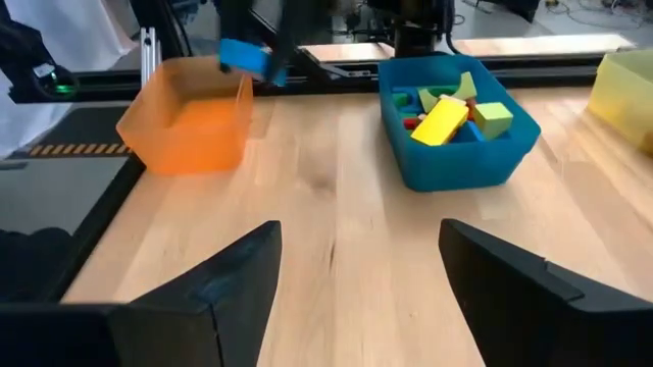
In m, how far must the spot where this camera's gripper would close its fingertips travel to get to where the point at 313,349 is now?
0.169

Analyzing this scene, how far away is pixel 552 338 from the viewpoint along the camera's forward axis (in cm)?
6.0

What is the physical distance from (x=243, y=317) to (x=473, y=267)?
5.8 cm

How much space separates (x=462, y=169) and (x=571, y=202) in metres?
0.122

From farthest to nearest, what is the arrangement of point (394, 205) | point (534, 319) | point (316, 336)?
point (394, 205) → point (316, 336) → point (534, 319)

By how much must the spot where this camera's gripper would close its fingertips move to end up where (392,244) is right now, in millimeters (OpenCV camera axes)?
(51, 39, 193)

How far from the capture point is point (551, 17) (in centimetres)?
289.8

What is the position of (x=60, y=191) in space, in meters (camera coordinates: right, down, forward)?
(-0.311, 0.011, 0.385)

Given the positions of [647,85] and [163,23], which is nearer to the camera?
[647,85]

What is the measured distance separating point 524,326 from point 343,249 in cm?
23.7

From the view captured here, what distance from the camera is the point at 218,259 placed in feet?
0.246

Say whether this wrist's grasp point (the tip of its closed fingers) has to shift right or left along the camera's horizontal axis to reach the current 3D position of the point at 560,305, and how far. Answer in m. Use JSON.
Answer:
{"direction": "right", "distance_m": 0.031}

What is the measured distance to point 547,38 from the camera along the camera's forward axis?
606 mm

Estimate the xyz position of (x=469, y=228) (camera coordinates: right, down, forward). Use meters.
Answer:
(0.042, 0.014, 0.094)

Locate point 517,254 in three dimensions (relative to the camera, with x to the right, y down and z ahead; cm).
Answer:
(4.6, 1.7, 7.7)

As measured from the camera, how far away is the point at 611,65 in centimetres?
39.1

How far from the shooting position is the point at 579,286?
0.205 ft

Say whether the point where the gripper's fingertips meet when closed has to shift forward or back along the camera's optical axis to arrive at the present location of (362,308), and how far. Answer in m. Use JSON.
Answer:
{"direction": "forward", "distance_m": 0.151}

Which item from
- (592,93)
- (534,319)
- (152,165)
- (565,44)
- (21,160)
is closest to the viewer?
(534,319)

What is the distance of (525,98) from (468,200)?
0.774 ft

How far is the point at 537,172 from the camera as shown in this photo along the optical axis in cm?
35.6

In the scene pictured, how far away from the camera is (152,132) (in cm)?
34.0

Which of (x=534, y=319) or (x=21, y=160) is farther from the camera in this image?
(x=21, y=160)

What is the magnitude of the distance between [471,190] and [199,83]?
15.70 inches

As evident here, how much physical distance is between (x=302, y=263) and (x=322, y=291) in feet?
0.107

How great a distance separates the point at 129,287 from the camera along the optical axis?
284 millimetres

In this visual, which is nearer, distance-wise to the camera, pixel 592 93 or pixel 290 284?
pixel 290 284
